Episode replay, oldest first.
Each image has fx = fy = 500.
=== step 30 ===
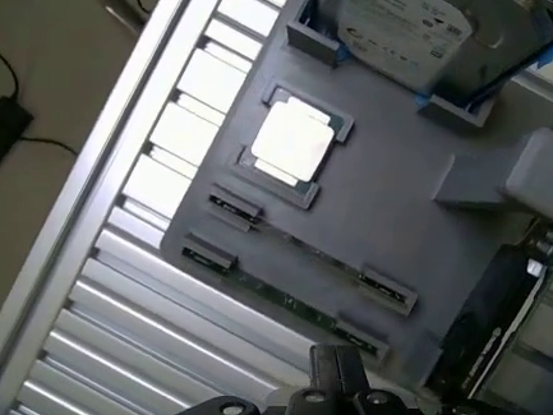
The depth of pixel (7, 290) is 1.246 m.
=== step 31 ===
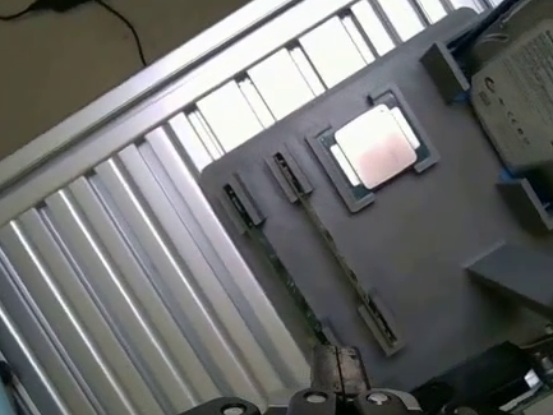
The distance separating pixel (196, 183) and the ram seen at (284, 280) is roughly 0.087 m.
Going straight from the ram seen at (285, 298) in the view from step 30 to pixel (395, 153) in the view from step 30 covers 0.117 m.
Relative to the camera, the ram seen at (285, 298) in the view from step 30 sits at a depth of 0.328 m.
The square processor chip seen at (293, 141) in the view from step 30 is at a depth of 0.312 m.
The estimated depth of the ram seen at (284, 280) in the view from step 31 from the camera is 0.327 m.
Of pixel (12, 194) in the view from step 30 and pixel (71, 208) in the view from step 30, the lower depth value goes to pixel (71, 208) in the view from step 30.
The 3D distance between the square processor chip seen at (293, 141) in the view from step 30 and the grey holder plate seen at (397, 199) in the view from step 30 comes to 0.077 m.
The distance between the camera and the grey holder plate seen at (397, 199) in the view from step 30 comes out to 0.322 m.
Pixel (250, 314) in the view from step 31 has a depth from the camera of 0.339 m.
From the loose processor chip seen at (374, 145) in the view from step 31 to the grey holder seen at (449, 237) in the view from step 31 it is 0.078 m.
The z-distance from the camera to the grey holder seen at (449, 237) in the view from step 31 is 0.319 m.
